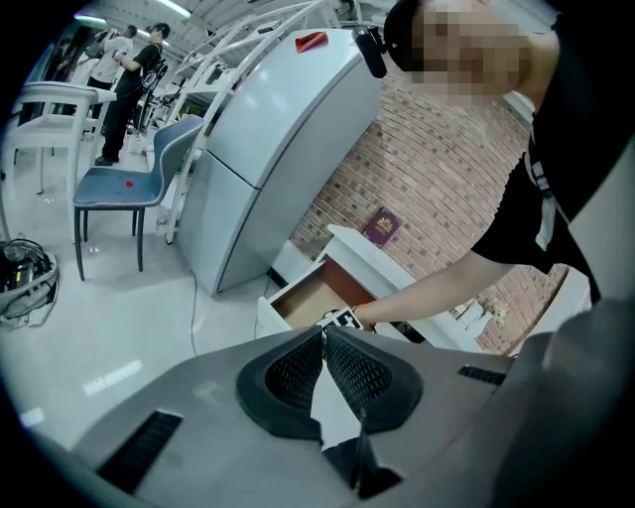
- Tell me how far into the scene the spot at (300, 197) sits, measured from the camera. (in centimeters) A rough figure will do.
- 82 cm
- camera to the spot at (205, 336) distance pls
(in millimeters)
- 574 mm
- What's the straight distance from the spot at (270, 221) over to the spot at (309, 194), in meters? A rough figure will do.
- 0.30 m
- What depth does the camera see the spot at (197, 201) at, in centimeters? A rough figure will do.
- 64 cm
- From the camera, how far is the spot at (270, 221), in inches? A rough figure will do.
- 30 in
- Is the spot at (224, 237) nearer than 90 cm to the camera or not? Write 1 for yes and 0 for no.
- 1
